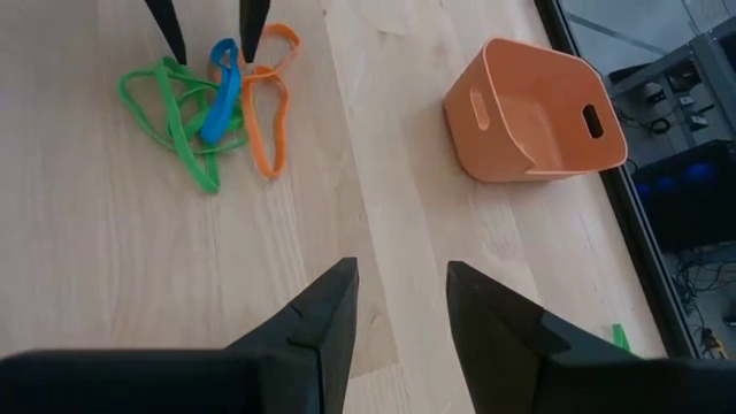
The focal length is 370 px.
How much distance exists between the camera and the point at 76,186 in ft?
0.56

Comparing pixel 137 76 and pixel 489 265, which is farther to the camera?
pixel 489 265

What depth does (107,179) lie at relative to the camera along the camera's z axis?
0.585ft

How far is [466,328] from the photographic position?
0.09m

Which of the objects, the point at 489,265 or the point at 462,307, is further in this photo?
the point at 489,265

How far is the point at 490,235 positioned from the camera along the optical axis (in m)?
0.29

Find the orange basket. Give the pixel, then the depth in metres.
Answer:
(535, 109), 0.369 metres

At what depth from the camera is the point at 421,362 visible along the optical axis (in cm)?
22.9

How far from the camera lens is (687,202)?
6.301 feet

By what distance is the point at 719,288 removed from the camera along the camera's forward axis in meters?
2.29

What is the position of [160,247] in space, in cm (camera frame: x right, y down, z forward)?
(-10.2, 1.9, 18.0)

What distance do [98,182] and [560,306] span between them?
32.9cm

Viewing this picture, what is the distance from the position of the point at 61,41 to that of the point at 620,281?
461 mm

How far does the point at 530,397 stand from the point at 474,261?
220mm

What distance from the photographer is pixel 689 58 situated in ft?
6.73

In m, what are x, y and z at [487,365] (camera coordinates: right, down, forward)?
(0.025, 0.033, 0.078)

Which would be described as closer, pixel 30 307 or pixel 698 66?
pixel 30 307

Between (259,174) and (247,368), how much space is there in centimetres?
19.3
